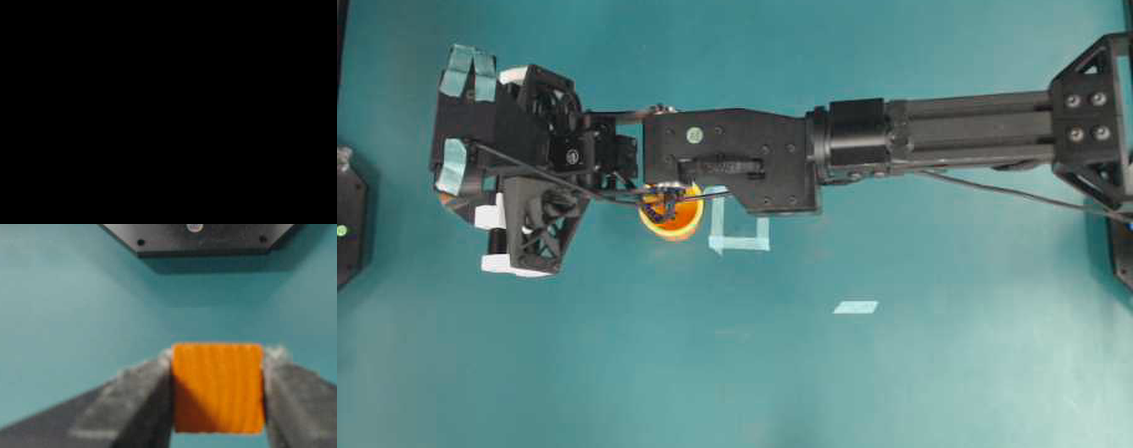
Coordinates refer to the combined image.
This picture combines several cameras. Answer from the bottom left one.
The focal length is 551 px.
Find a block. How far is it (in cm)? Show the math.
Pixel: (218, 388)
Endpoints: (218, 343), (218, 433)
Span in pixels = 433 - 343 = 90 px
True span ≈ 2.4 cm
Depth = focal length × true span / span in pixels = 551 × 2.4 / 90 = 14.7 cm
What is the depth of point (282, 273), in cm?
34.1
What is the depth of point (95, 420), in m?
0.094
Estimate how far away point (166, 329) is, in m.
0.320
